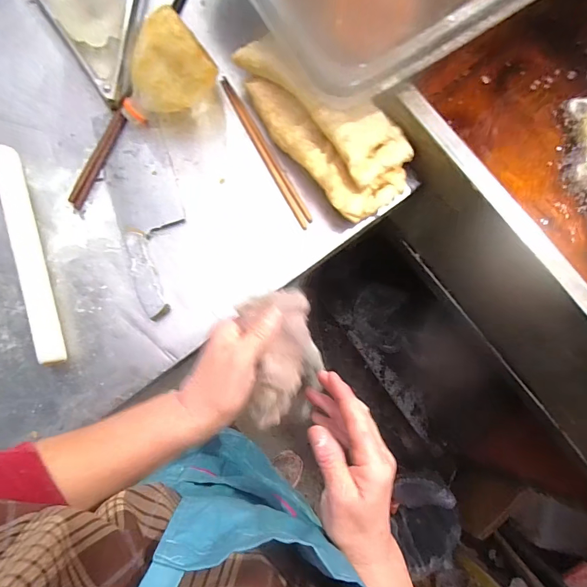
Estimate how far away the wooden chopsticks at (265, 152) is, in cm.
50.1
